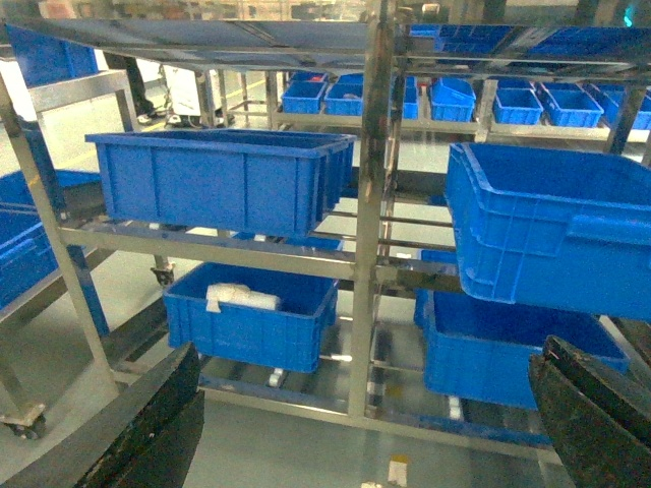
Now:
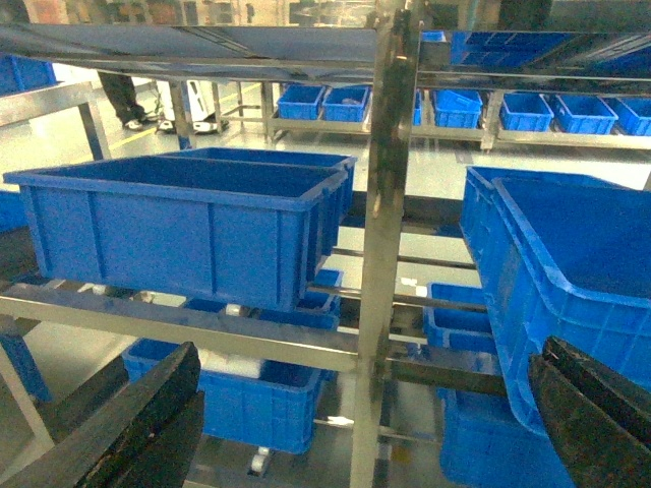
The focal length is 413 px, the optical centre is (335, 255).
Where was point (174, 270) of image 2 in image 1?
[215, 208]
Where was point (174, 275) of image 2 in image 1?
[215, 212]
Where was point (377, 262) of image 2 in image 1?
[369, 188]
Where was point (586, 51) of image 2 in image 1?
[517, 39]
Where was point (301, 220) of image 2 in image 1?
[313, 165]
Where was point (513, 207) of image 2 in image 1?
[471, 157]
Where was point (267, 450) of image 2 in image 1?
[281, 371]
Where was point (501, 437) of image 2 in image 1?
[471, 350]
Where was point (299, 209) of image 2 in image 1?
[312, 156]
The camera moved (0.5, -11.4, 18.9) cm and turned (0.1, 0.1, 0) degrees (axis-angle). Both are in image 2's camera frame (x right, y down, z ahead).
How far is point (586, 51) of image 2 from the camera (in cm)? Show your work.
Match in image 1: (517, 39)
Lens distortion: small
Corrected for the turn = (517, 39) rotated by (-0.1, -0.1, 0) degrees = (516, 40)
Parallax in x = 516 - 586 = -70 px
Pixels from centre = 516 - 335 = 181 px
Depth = (focal length * move right - pixels from centre * move ahead) / parallax = (413 * 0.5 - 181 * 18.9) / (-70) = (206.5 - 3420.9) / (-70) = -3214.4 / (-70) = 45.9 cm
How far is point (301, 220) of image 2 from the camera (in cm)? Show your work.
Match in image 1: (313, 165)
Lens distortion: small
Corrected for the turn = (313, 165) rotated by (-0.1, -0.1, 0) degrees = (312, 166)
Parallax in y = 166 - 220 = -54 px
Pixels from centre = 166 - 255 = -89 px
Depth = (focal length * move down - pixels from centre * move ahead) / parallax = (413 * (-11.4) - (-89) * 18.9) / (-54) = (-4708.2 - (-1682.1)) / (-54) = -3026.1 / (-54) = 56.0 cm
